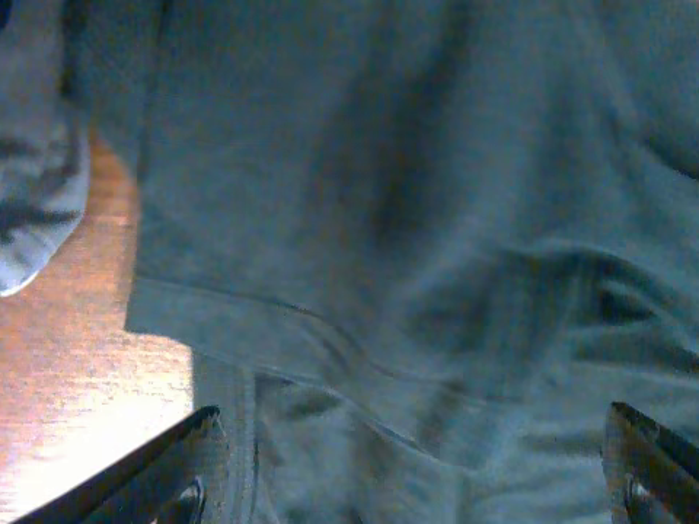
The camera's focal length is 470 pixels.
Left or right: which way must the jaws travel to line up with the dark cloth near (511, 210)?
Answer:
Right
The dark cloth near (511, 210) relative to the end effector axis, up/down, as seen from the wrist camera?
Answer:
Up 0.6 inches
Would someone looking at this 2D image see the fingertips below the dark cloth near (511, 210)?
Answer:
Yes
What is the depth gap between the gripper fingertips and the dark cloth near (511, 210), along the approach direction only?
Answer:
Roughly 3.5 inches
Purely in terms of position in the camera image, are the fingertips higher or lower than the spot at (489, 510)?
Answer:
Higher
